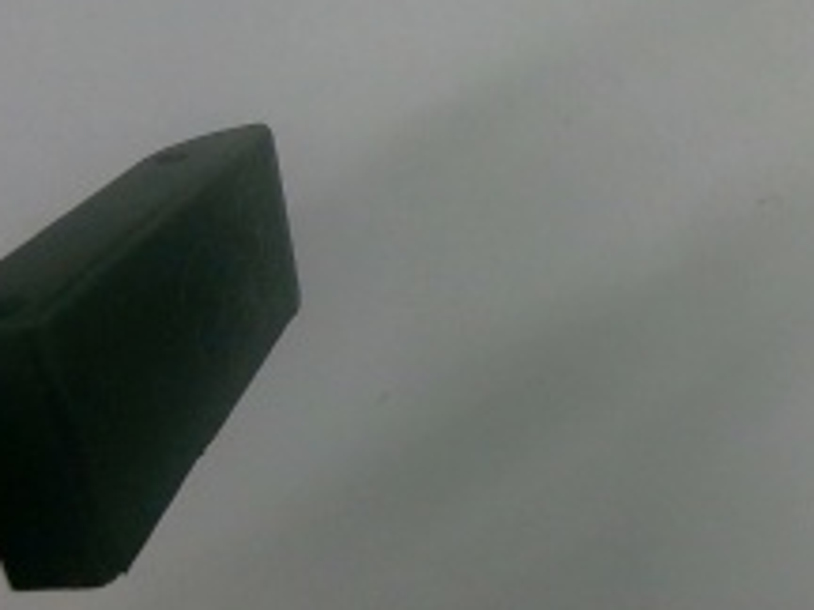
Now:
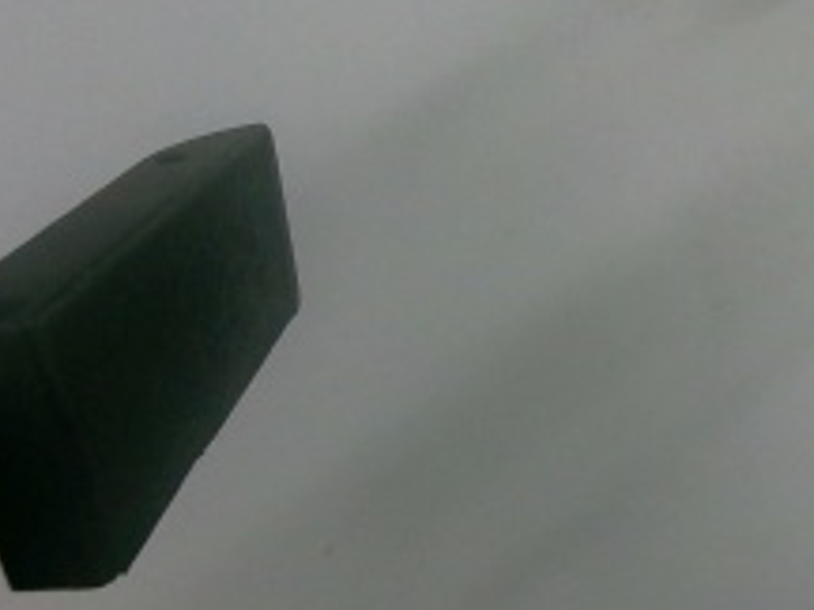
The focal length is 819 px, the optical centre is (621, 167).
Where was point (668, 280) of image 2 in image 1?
[715, 189]
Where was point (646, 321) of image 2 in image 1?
[692, 226]
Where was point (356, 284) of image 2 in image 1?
[414, 175]
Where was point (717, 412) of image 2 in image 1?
[759, 315]
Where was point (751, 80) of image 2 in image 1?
[802, 8]
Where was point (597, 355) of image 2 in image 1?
[643, 255]
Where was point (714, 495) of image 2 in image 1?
[753, 393]
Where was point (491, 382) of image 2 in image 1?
[541, 273]
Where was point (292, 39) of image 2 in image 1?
out of view
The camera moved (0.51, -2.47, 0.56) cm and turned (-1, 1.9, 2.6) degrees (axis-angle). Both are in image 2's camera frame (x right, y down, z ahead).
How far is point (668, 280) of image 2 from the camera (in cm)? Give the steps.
Same point in image 1: (715, 189)
Lens distortion: small
Without the rotation = (715, 189) rotated by (1, -1.9, -2.6) degrees = (688, 171)
Shift in y = 171 - 280 = -109 px
Pixels from centre = 171 - 167 = 4 px
Depth = (focal length * move down - pixels from centre * move ahead) / shift = (819 * (-2.47) - 4 * 0.56) / (-109) = (-2022.93 - 2.24) / (-109) = -2025.17 / (-109) = 18.6 cm
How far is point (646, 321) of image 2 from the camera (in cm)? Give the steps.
Same point in image 1: (692, 226)
Lens distortion: small
Without the rotation = (692, 226) rotated by (1, -1.9, -2.6) degrees = (667, 209)
Shift in y = 209 - 321 = -112 px
Pixels from centre = 209 - 167 = 42 px
Depth = (focal length * move down - pixels from centre * move ahead) / shift = (819 * (-2.47) - 42 * 0.56) / (-112) = (-2022.93 - 23.52) / (-112) = -2046.45 / (-112) = 18.3 cm
